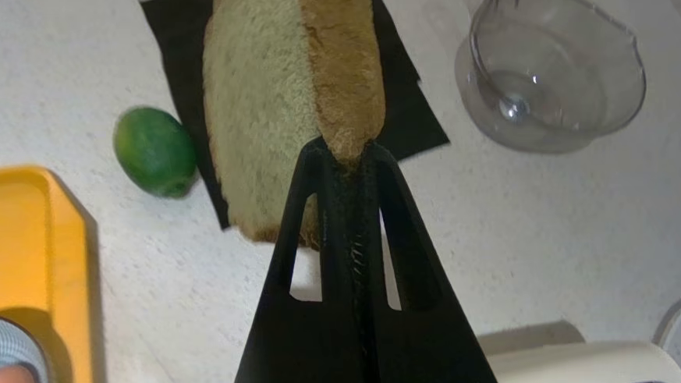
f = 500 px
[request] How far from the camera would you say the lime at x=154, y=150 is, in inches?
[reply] Close to 16.2 in.
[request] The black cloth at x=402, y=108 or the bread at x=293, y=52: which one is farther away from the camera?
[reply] The farther one is the black cloth.
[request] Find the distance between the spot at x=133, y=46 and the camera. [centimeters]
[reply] That's 51.9 cm.
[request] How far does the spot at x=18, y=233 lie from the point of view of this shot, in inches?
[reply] About 16.5 in from the camera.
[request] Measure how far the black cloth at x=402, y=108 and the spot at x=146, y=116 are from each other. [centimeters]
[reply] About 26.8 cm, straight-line.
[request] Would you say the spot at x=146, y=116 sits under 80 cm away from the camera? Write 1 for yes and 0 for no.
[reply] 1
